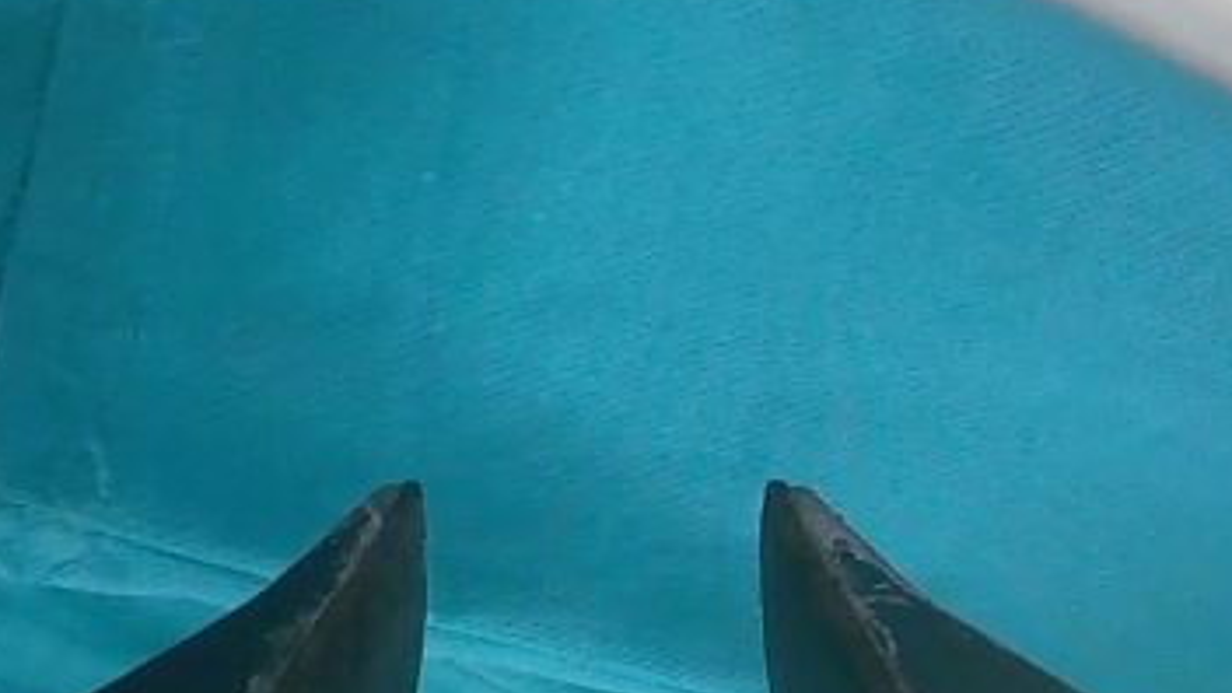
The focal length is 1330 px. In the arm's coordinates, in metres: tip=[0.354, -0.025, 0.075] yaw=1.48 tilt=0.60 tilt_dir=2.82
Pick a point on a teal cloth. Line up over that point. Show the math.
Teal cloth: at (404, 110)
Where the gripper would land: (528, 384)
Offset right in the picture ≈ -0.016 m
Offset up in the picture ≈ 0.041 m
Picture right, in the arm's axes = (cos(yaw), sin(yaw)) = (cos(1.48), sin(1.48)) = (0.091, 0.996)
Picture up, in the arm's axes = (-sin(yaw), cos(yaw)) = (-0.996, 0.091)
Move = offset right * picture right + offset up * picture up = -0.016 * (0.091, 0.996) + 0.041 * (-0.996, 0.091) = (-0.042, -0.012) m
Goal = tip + move = (0.354, -0.025) + (-0.042, -0.012) = (0.312, -0.037) m
Length of the move = sqrt((-0.042)^2 + (-0.012)^2) = 0.044 m
Already lined up (within 0.02 m)? 0.044 >= 0.02, so no
